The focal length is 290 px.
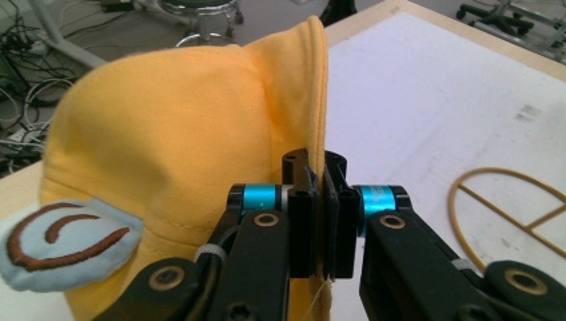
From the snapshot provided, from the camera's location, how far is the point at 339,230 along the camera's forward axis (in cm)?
8.0

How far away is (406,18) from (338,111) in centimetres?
34.6

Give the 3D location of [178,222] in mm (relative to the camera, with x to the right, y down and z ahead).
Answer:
(-55, 33, 152)

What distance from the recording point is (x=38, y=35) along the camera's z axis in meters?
1.43

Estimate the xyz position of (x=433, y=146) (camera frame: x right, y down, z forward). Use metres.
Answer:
(0.189, -0.018, 0.363)

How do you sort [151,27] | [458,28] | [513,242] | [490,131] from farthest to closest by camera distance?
[151,27], [458,28], [490,131], [513,242]

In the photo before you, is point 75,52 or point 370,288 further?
point 75,52

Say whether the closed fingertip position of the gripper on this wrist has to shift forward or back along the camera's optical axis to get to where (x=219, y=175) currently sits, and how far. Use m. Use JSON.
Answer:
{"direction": "forward", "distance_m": 0.046}

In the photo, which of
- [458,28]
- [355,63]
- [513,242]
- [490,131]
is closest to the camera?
[513,242]

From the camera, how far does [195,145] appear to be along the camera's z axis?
161mm

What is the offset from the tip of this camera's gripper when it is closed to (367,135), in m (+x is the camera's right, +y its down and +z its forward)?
(0.097, -0.039, 0.253)

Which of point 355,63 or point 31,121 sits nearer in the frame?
point 355,63

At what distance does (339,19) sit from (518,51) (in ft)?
3.32

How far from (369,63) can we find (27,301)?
0.49 meters

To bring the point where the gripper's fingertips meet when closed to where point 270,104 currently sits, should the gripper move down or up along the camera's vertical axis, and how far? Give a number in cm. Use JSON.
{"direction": "up", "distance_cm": 4.0}

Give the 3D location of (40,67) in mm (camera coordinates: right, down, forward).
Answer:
(-1137, -436, 1348)

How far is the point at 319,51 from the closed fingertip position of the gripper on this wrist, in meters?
0.06

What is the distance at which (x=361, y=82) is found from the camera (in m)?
0.44

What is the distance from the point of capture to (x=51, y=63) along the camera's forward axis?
1.38 metres

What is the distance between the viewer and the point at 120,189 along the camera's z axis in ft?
0.54

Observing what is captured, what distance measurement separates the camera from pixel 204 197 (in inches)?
6.08

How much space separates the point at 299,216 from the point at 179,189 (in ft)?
0.30

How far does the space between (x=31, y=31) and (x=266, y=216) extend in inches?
78.58

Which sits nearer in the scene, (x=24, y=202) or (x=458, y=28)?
(x=24, y=202)

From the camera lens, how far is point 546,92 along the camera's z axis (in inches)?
18.06

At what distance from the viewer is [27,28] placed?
146.1 cm

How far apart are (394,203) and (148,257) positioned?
0.428ft
